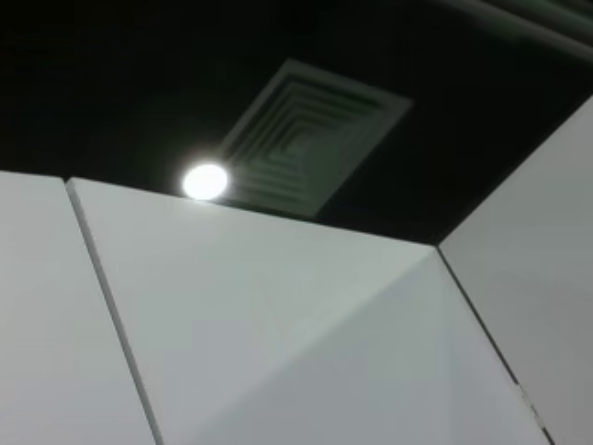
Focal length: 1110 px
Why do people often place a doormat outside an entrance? A doormat allows people to wipe dirt and moisture from their shoes before entering.
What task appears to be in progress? No task is evident.
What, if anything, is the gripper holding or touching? Nothing that can be seen.
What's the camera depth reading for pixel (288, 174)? 2.82m
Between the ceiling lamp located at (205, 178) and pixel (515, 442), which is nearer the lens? pixel (515, 442)
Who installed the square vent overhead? The photo cannot show that.
